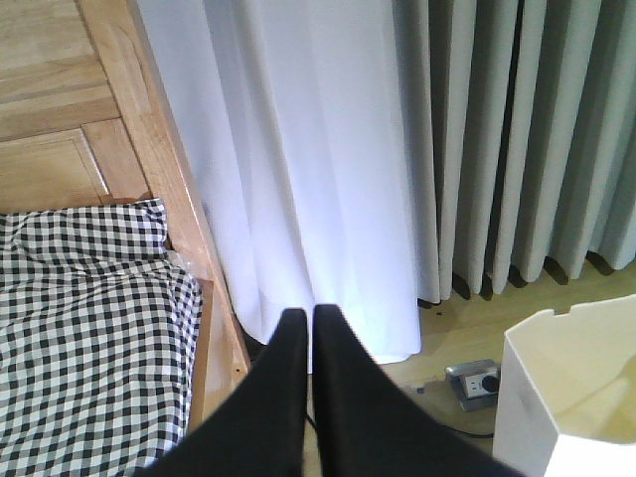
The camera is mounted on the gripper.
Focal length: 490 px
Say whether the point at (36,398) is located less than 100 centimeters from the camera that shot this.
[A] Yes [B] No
A
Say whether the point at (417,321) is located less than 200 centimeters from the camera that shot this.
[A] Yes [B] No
A
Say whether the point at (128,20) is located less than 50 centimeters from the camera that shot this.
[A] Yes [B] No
B
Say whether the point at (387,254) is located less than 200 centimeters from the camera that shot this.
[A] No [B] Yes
B
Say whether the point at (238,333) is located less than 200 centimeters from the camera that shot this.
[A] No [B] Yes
B
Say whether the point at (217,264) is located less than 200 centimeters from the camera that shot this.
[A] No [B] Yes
B
